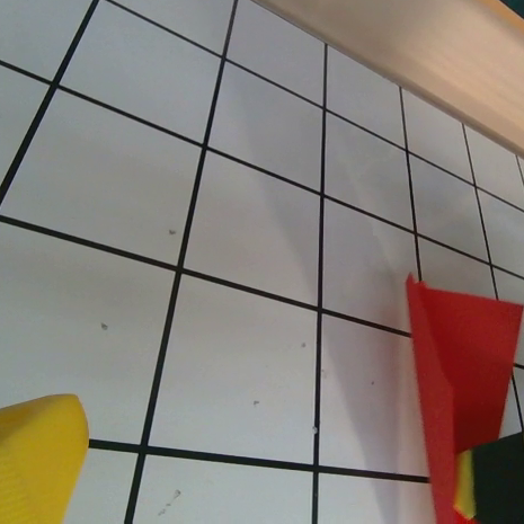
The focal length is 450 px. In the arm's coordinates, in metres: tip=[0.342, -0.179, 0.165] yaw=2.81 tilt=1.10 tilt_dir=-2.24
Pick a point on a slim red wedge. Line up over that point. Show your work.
Slim red wedge: at (464, 356)
Spot straight below the gripper: (125, 473)
Error right in the image ~ 0.184 m
Error up in the image ~ 0.072 m
Image right, in the arm's axes = (cos(yaw), sin(yaw)) = (cos(2.81), sin(2.81)) = (-0.946, 0.326)
Image up, in the arm's axes = (-sin(yaw), cos(yaw)) = (-0.326, -0.946)
Move = error right * image right + error up * image up = 0.184 * (-0.946, 0.326) + 0.072 * (-0.326, -0.946) = (-0.198, -0.008) m
New position = tip + move = (0.342, -0.179) + (-0.198, -0.008) = (0.144, -0.187) m
Distance to move = sqrt((-0.198)**2 + (-0.008)**2) = 0.198 m
Already lined up (within 0.02 m)? 0.198 >= 0.02, so no
